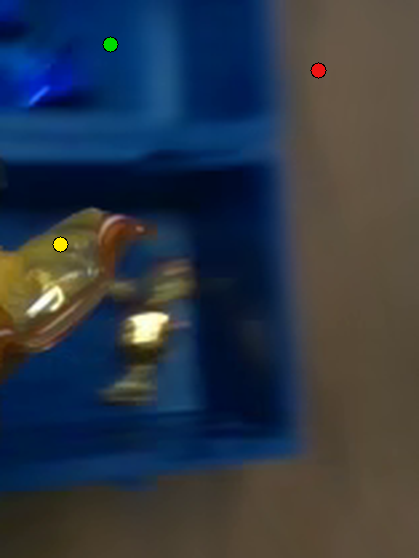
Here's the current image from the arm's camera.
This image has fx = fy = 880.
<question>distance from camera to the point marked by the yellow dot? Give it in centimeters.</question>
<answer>9.2cm, roughly.</answer>
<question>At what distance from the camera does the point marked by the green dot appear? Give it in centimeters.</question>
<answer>Depth: 33.5cm.</answer>
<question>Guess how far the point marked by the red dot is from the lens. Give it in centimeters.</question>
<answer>I'd estimate 36.9cm.</answer>
